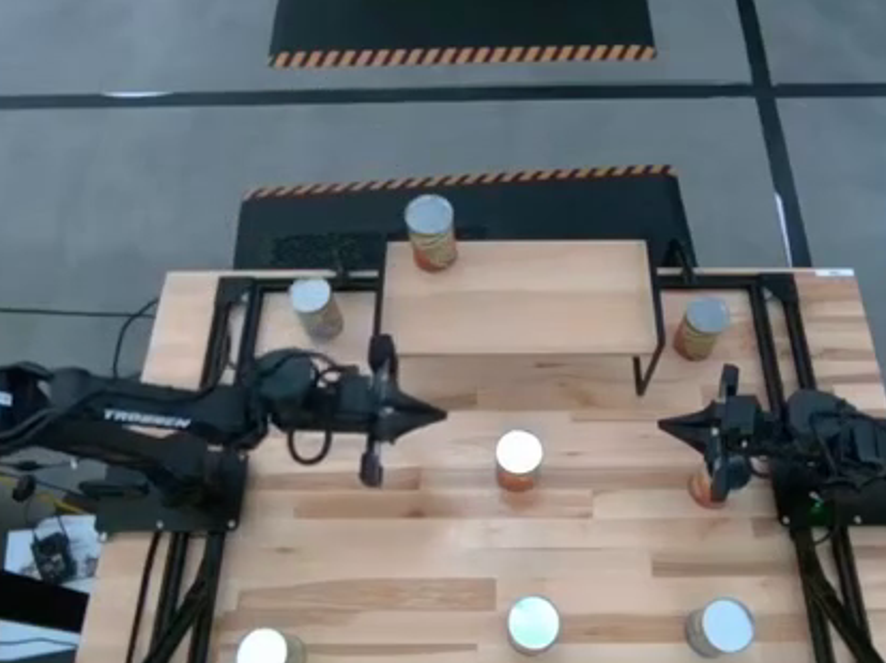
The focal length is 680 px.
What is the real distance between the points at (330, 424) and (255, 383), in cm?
10.8
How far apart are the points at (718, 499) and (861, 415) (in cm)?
20.8
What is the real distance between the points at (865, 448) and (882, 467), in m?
0.037
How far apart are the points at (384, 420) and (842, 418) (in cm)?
53.7
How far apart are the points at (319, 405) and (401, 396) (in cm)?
9.7
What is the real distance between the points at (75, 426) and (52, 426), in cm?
7.0
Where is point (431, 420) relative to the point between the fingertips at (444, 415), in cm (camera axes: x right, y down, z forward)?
-1.5, 0.5, -0.9
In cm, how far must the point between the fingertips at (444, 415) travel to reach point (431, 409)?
1.8
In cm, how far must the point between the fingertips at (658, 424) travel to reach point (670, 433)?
2.2
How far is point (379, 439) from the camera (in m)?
0.827
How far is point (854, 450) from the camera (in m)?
0.845
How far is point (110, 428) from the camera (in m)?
0.815
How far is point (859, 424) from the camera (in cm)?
85.6
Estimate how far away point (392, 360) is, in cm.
89.3
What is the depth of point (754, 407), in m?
0.844
